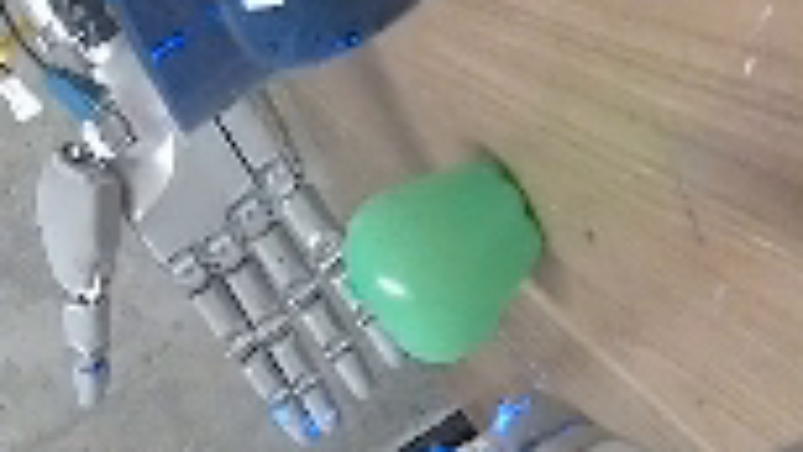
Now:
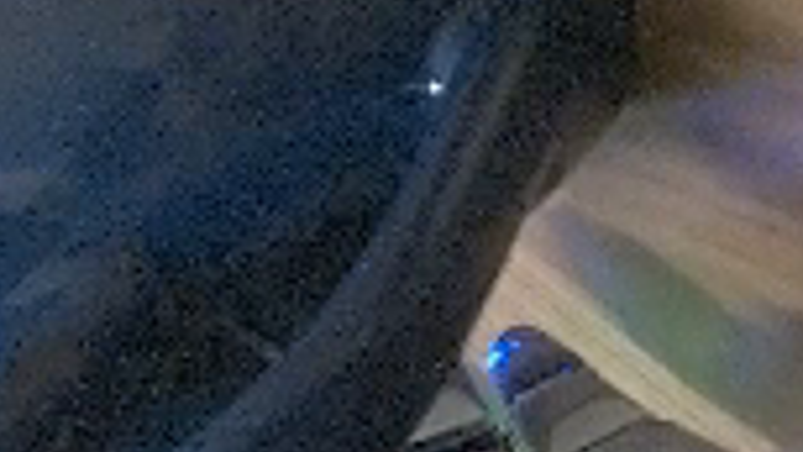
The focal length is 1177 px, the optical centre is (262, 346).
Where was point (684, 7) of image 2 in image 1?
out of view
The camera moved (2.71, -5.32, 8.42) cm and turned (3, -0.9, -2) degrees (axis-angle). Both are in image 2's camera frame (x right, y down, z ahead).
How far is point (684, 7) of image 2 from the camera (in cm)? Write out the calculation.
Same point in image 1: out of view, so can't triangulate
Estimated depth ≈ 13.4 cm
